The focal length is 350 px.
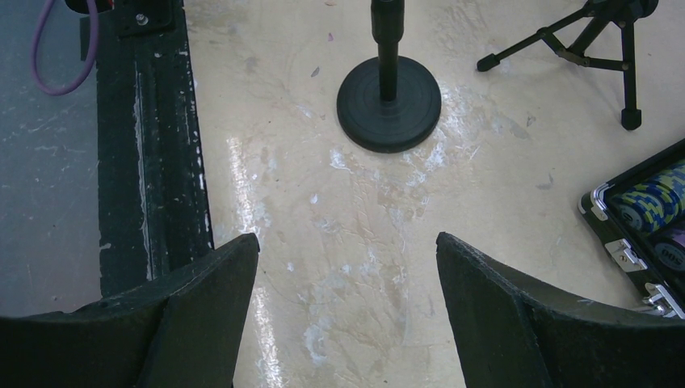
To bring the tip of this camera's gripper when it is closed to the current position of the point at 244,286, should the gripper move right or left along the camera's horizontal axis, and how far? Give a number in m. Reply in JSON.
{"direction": "left", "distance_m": 0.037}

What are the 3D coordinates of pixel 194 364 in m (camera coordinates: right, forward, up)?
(-0.039, 0.089, -0.042)

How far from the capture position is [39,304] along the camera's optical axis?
0.336 m

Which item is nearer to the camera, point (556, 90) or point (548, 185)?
point (548, 185)

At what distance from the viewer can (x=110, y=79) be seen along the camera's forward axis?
405 millimetres

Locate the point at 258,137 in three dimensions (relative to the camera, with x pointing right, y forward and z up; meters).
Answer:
(-0.098, 0.380, 0.067)

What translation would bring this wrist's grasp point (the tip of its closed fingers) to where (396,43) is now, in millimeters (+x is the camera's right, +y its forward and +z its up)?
(39, 130, 150)

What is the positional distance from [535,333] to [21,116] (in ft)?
1.778

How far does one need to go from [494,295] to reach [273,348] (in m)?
0.275

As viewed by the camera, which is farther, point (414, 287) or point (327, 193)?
point (327, 193)

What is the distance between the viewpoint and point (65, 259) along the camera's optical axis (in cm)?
34.7

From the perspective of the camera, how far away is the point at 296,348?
0.317 meters

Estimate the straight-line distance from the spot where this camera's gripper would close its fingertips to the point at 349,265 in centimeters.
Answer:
19.0

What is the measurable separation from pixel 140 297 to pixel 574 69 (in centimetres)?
44.8

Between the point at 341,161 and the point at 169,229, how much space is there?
187mm

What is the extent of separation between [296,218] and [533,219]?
0.754 ft

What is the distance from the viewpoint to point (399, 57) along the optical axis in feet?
1.265

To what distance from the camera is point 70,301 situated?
0.334 meters

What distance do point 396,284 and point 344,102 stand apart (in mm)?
193

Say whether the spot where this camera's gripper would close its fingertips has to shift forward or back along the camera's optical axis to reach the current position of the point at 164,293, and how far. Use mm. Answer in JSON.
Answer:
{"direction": "back", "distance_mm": 65}

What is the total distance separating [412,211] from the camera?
1.132 feet

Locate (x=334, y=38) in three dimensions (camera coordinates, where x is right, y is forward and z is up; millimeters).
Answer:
(-17, 409, 188)

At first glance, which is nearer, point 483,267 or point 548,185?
point 483,267

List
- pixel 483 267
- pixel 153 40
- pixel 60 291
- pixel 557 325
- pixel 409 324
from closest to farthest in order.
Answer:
pixel 557 325 < pixel 483 267 < pixel 409 324 < pixel 60 291 < pixel 153 40

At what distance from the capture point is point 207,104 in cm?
39.6

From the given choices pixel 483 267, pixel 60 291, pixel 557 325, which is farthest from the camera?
pixel 60 291

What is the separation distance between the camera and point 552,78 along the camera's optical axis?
14.79 inches
